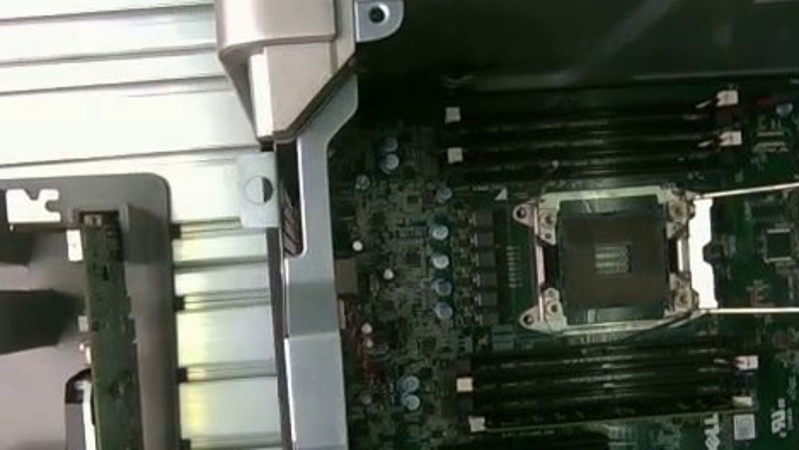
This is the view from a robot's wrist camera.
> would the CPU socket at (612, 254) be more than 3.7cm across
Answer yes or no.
yes
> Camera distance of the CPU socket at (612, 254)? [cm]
35.3cm
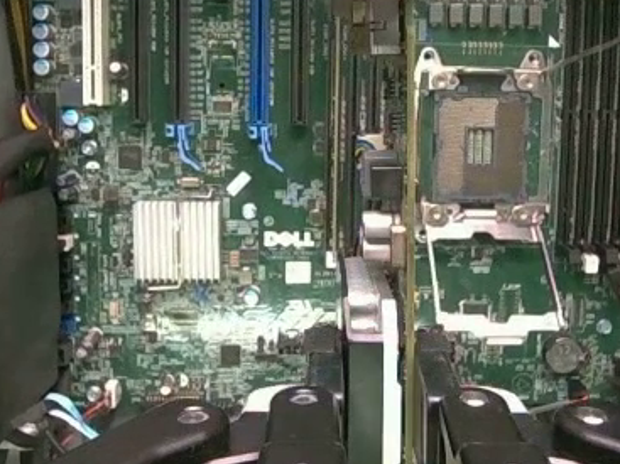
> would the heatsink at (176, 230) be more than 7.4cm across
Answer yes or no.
no
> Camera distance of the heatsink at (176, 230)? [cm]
34.2cm
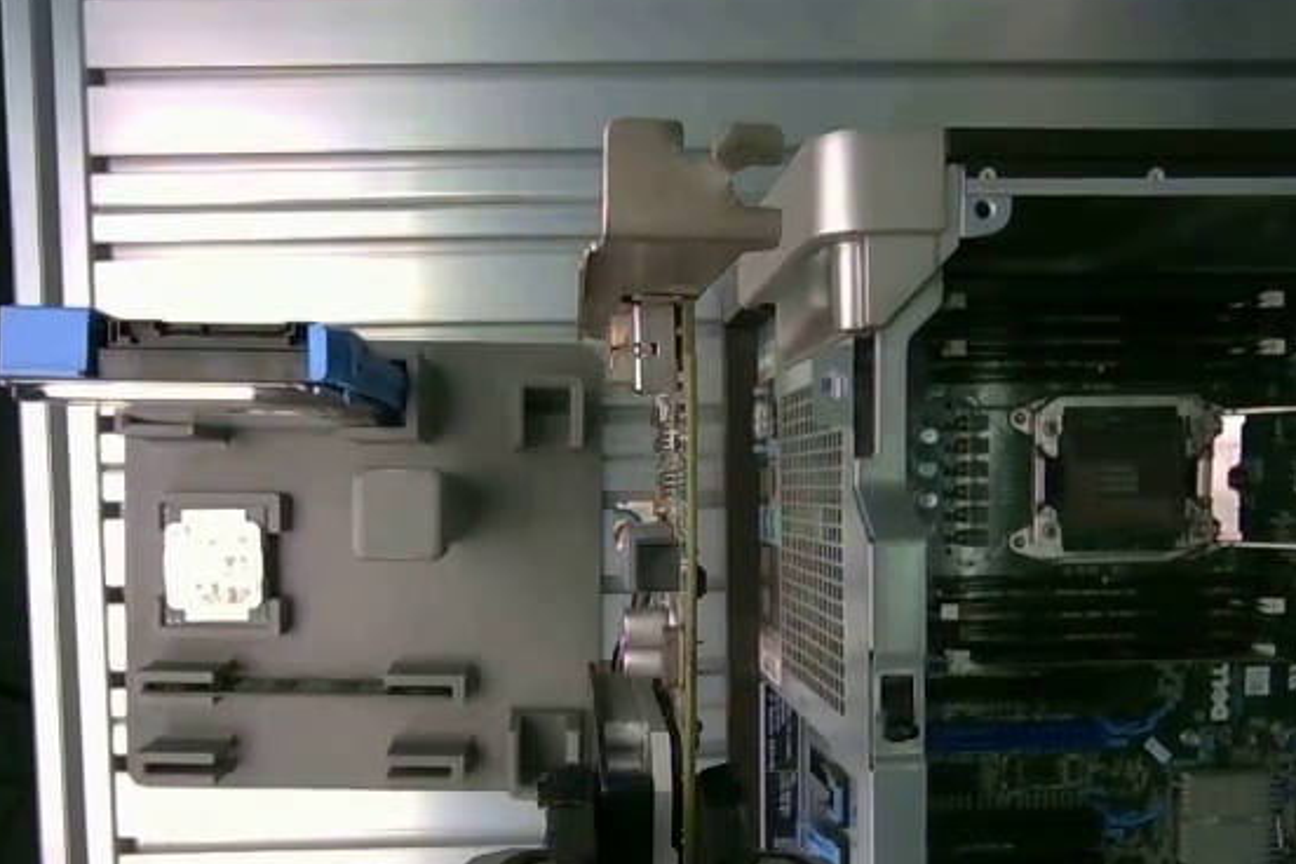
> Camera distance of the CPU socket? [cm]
41.7cm
